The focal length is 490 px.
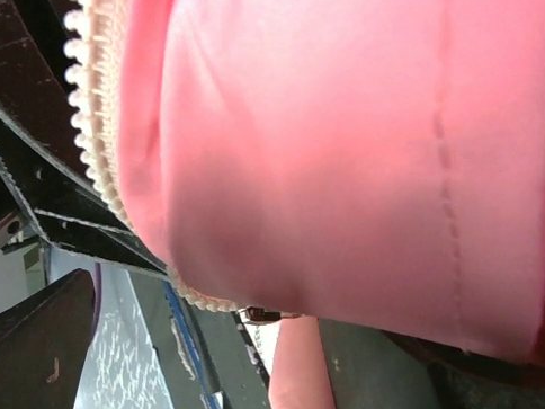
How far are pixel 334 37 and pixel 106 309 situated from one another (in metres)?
0.459

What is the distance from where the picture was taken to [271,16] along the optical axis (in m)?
0.068

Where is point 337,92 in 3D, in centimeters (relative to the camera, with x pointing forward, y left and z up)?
(6.8, -0.9, 1.5)

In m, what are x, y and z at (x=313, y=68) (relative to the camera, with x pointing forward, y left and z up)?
(0.068, -0.005, 0.019)

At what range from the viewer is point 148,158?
0.084m

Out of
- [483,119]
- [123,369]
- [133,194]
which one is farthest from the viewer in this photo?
[123,369]

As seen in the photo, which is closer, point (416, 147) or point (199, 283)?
point (416, 147)

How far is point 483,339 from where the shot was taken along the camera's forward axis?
0.267 ft

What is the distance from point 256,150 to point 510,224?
0.119 ft

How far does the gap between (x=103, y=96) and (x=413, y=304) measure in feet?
0.210

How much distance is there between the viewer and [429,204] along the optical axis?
0.231ft

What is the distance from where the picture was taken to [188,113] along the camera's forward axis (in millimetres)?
77

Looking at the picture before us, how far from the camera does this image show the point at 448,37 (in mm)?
63

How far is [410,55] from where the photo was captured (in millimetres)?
64

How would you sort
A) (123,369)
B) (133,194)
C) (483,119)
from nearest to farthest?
(483,119)
(133,194)
(123,369)

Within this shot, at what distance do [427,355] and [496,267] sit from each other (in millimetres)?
19

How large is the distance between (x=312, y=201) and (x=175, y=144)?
24mm

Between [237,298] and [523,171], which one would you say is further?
[237,298]

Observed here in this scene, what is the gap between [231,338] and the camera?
0.257m

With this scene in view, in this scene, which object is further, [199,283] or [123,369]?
[123,369]

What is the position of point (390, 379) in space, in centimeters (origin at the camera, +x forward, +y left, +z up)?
(8.8, -2.0, -3.1)

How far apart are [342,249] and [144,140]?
0.038 meters

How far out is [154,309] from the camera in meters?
0.348
